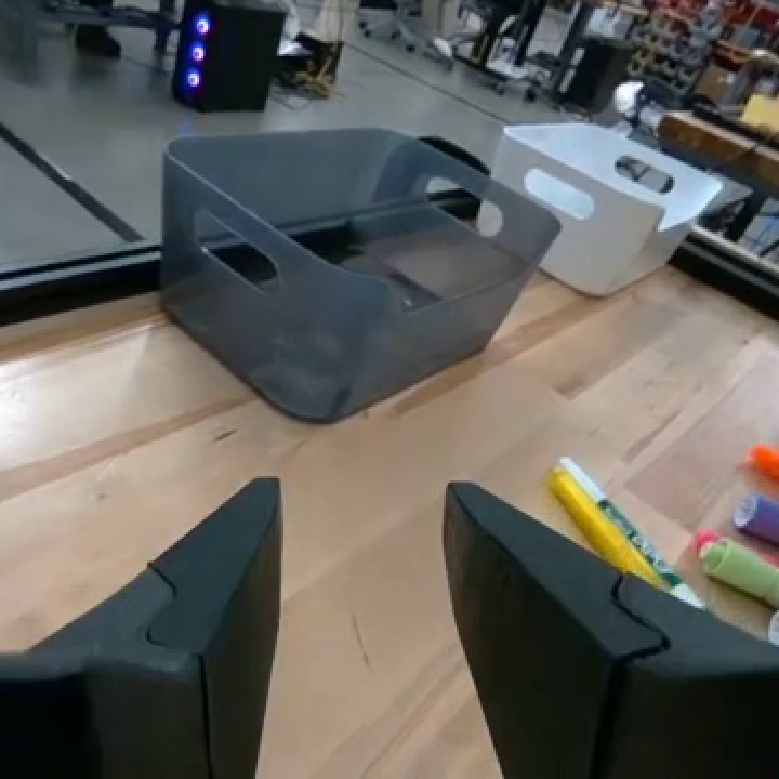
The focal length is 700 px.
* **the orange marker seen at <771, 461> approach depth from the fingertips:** 26.2 centimeters
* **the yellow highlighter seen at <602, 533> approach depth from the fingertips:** 17.1 centimeters
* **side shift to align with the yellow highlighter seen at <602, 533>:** 11.7 centimeters to the right
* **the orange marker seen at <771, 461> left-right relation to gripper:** right
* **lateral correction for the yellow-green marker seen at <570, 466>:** right
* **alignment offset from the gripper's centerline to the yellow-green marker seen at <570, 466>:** 11.3 centimeters to the right / 9.1 centimeters down
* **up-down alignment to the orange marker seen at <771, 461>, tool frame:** 11.5 centimeters down
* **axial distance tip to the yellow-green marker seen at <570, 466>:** 20.8 centimeters
